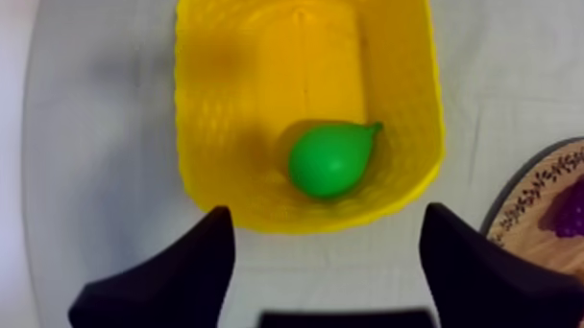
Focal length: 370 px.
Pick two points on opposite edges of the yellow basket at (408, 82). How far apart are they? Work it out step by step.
Actual size ≈ 19.1 cm
Edges: (175, 100), (440, 100)
Size in the image = 440 - 175 = 265 px
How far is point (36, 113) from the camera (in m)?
0.35
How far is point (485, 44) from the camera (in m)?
0.38
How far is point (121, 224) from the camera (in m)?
0.35
